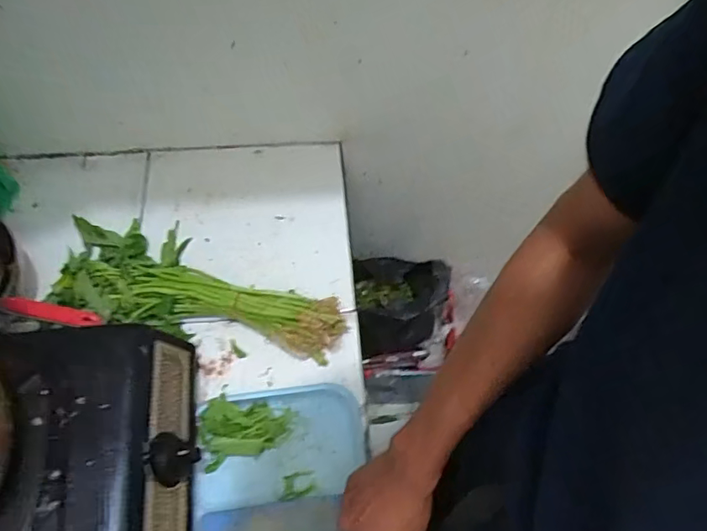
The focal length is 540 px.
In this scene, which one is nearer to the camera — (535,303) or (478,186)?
(535,303)

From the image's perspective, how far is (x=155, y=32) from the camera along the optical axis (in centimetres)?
67.9

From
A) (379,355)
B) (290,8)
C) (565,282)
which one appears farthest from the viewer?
(379,355)

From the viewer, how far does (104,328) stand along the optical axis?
1.883ft

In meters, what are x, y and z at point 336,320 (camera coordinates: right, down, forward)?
(-0.022, 0.069, 0.684)

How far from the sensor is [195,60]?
714mm

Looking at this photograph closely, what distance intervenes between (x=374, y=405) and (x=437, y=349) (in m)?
0.341

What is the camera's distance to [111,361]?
558 millimetres

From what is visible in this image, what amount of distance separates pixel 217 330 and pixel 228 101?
328 mm

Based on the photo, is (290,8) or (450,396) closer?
(450,396)

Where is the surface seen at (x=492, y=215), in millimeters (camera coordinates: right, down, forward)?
(283, -102, 1109)

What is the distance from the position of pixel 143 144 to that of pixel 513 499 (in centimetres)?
70.8

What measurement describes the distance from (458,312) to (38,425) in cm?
85.7

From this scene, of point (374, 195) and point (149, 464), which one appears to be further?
point (374, 195)

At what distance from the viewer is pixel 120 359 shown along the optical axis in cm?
56.2

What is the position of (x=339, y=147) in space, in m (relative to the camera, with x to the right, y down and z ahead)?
(-0.022, -0.191, 0.881)

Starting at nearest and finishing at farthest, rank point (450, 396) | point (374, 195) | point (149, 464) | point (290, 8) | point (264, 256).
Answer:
point (450, 396), point (149, 464), point (290, 8), point (264, 256), point (374, 195)

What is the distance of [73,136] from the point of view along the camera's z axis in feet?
2.608

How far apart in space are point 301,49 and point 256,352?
410 mm

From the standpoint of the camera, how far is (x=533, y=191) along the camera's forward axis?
108.3cm

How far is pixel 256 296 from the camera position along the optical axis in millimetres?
687

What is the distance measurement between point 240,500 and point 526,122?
0.748m

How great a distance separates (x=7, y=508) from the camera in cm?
48.4
